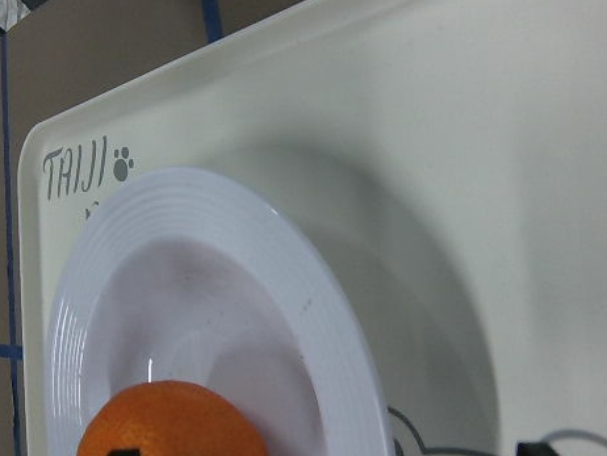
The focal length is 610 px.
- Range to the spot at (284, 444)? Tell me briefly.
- Depth: 10.1 inches.
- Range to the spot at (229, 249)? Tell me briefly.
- Depth: 9.2 inches.
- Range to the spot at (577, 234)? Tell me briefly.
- Depth: 7.2 inches.
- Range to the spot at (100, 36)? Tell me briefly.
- Depth: 14.2 inches.
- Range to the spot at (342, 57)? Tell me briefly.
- Depth: 9.4 inches.
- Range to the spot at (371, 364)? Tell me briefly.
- Depth: 7.4 inches.
